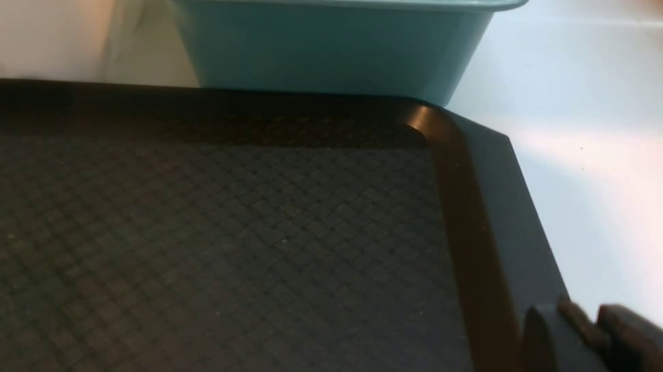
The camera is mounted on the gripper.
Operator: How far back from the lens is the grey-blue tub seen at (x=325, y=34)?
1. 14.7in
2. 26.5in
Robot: 1
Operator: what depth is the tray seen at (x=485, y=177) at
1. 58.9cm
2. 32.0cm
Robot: 2
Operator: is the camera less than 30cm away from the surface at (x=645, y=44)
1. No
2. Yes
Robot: 1
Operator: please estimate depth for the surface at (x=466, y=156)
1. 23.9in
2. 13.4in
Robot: 2
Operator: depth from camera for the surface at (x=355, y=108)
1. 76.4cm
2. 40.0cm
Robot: 2
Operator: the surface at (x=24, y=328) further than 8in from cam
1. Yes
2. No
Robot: 1
